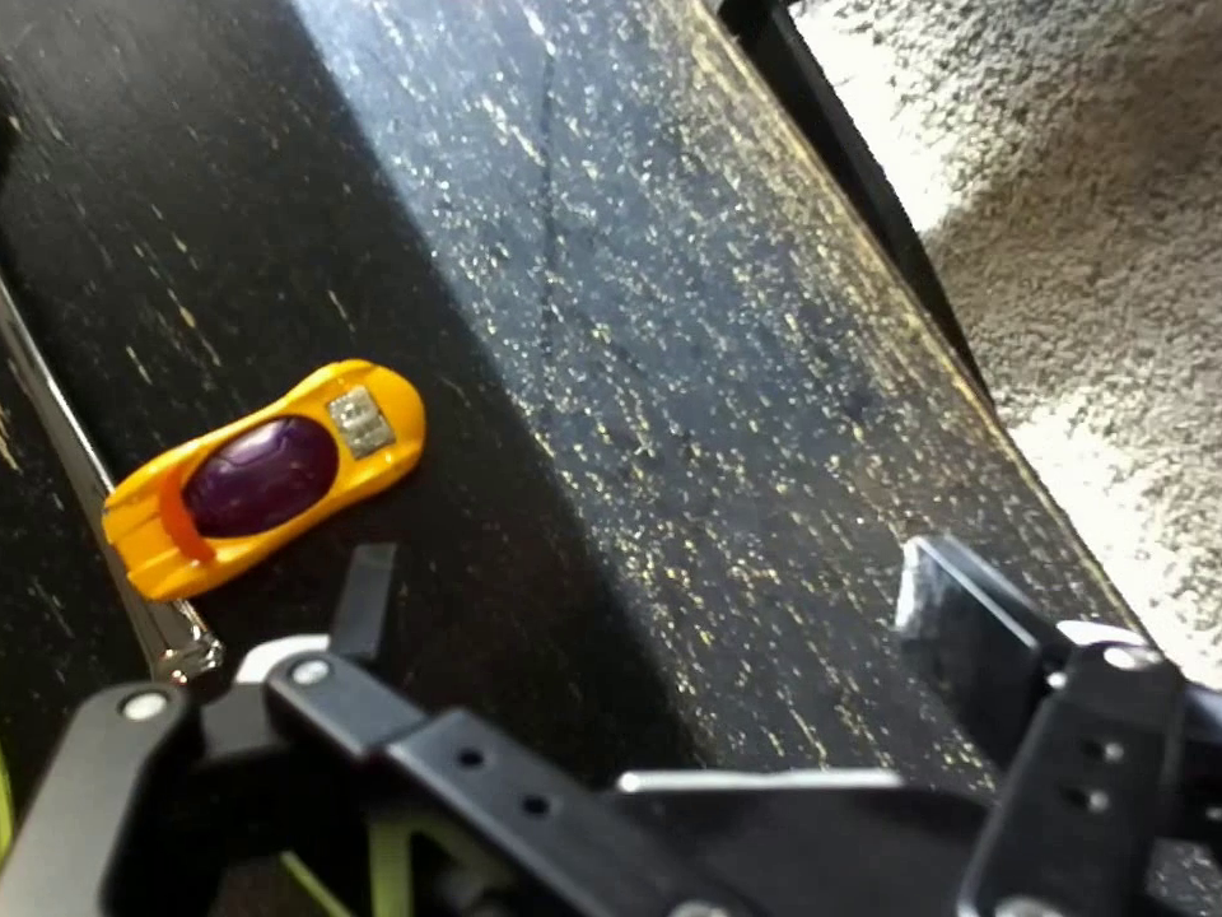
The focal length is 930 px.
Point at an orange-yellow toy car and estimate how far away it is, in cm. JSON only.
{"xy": [237, 492], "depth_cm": 19.9}
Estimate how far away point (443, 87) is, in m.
0.23
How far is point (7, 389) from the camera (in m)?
0.22
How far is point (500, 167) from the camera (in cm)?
23.0
